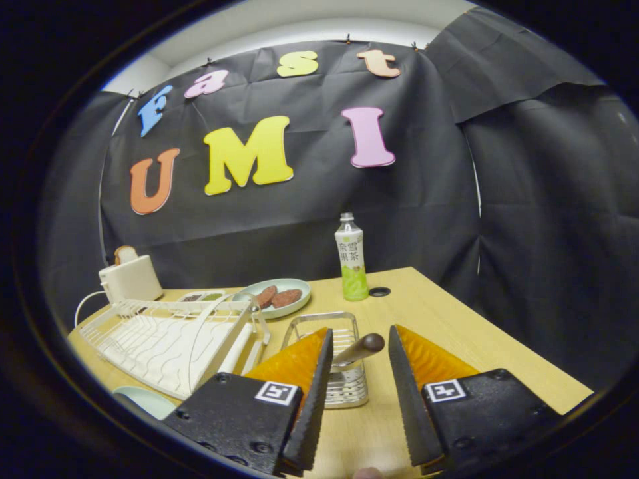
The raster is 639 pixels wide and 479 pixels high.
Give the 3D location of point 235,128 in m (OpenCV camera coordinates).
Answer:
(-0.358, -0.499, 0.693)

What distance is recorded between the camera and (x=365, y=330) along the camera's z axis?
323 millimetres

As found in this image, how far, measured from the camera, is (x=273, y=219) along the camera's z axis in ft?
2.343

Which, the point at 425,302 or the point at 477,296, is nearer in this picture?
the point at 425,302

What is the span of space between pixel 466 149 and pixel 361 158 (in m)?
0.438

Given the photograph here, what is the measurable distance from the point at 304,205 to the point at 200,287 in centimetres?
54.8

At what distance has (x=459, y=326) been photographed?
26.8 centimetres

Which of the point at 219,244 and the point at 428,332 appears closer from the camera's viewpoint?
the point at 428,332

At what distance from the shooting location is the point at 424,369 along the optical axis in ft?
0.249

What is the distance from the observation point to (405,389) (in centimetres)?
7.1

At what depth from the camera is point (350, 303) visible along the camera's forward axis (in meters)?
0.431

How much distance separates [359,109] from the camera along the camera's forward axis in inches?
26.46

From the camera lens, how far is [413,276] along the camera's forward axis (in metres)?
0.531

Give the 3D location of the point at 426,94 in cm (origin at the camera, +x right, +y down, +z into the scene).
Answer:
(41.8, -74.5, 63.6)

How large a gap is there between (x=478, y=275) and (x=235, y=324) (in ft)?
2.822

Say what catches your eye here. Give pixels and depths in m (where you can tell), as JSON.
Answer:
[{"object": "clear plastic bottle", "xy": [351, 266]}, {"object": "white toaster", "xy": [130, 279]}, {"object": "pale wooden counter", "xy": [460, 333], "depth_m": 0.248}, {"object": "wire basket", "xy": [353, 388]}, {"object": "pale blue-green plate", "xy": [142, 401]}, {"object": "spoon", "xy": [360, 349]}]

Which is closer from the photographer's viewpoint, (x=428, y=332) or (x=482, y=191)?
(x=428, y=332)

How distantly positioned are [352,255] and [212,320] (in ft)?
1.139
